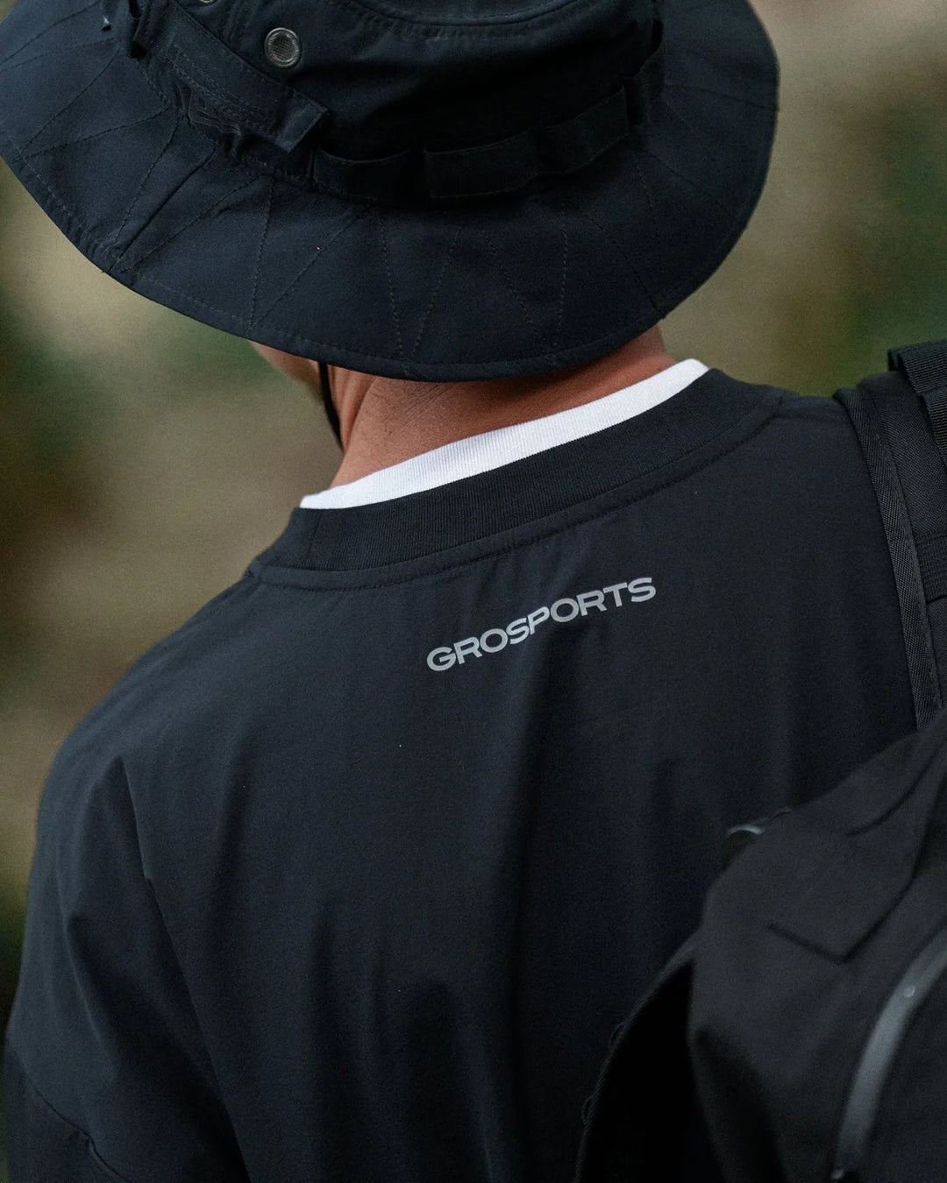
Q: I want to know how far the reflective logo print @ [538, 619] is from the camera. Roughly is fine.
A: 0.81 meters
Q: Which of these is bigger in the real scene: the crew neck collar @ [518, 492] or the reflective logo print @ [538, 619]?
A: the crew neck collar
Q: How far does the crew neck collar @ [518, 492] lie from the point of view of this shot? Roughly is fine.
A: 0.83 meters
